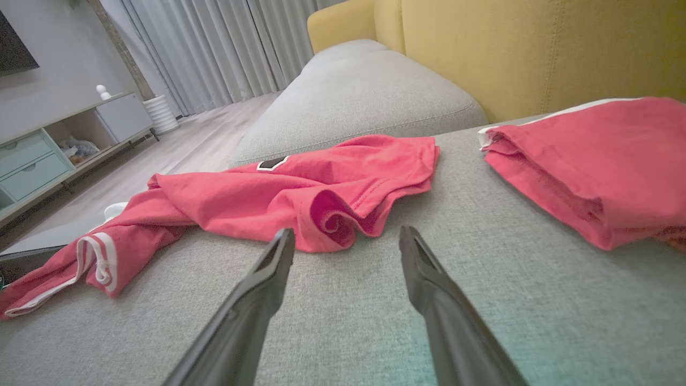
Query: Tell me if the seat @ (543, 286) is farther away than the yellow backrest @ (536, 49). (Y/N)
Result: N
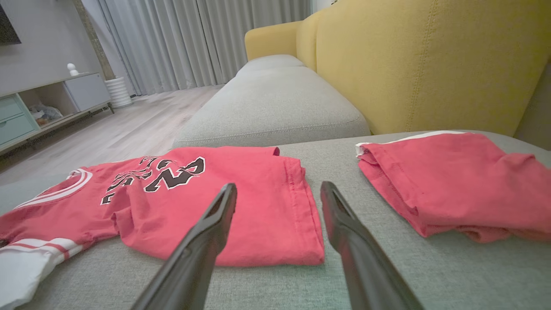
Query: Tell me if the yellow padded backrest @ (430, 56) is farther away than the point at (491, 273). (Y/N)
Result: Y
